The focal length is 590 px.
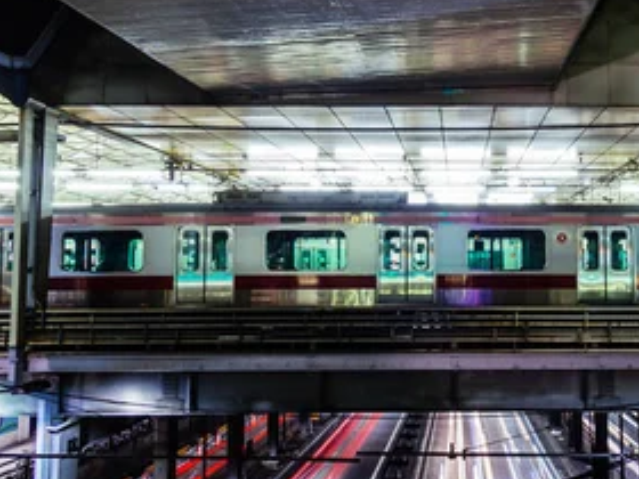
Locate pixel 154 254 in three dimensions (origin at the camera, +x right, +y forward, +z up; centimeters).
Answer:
(-490, 1904, -49)

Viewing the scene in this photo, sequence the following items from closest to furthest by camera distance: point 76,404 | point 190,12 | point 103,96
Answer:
point 190,12 < point 76,404 < point 103,96

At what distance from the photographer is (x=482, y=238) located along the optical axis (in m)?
17.7

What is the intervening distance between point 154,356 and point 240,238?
18.6ft

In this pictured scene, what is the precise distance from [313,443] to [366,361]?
26.3 meters

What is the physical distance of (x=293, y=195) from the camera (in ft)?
62.7

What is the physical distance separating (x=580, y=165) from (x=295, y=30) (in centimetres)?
1505

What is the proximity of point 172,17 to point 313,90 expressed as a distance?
196 inches

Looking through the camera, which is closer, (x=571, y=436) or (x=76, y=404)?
(x=76, y=404)

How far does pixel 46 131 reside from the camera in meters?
17.6

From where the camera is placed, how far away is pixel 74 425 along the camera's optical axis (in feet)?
51.6

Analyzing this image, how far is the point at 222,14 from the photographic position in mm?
12641

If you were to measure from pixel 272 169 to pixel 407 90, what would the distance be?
37.5 ft

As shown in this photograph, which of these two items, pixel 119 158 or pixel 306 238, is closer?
pixel 306 238

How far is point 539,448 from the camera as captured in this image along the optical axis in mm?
32906

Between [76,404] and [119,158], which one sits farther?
[119,158]

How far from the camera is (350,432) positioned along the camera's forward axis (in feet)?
132

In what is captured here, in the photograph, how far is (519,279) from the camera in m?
17.5

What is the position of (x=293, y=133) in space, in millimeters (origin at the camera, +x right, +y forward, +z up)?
(-704, 20034, 3517)

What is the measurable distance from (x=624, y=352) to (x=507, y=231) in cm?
610

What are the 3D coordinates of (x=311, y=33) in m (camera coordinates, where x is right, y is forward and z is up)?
(-0.06, 13.19, 4.52)

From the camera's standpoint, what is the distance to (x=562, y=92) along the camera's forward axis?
1582cm

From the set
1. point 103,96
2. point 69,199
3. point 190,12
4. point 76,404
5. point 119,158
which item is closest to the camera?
point 190,12
